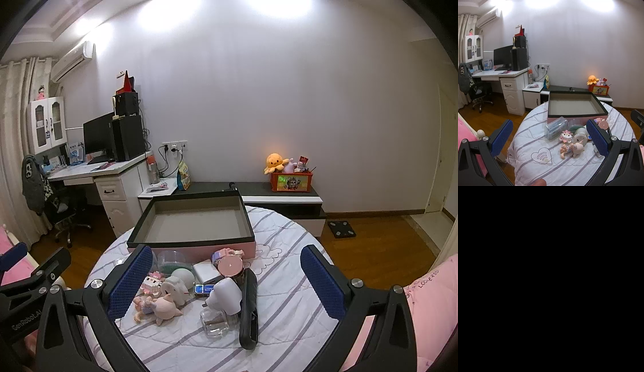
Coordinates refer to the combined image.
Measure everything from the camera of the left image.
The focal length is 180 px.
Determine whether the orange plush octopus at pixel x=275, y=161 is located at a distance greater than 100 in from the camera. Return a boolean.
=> false
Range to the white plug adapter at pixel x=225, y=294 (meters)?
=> 0.236 m
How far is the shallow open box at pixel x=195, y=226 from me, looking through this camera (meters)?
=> 0.476 m
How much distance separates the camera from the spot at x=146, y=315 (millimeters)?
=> 233 mm
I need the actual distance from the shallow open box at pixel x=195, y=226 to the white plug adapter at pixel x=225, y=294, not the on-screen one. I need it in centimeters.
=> 26.3 cm
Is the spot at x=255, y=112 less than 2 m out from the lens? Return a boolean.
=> true
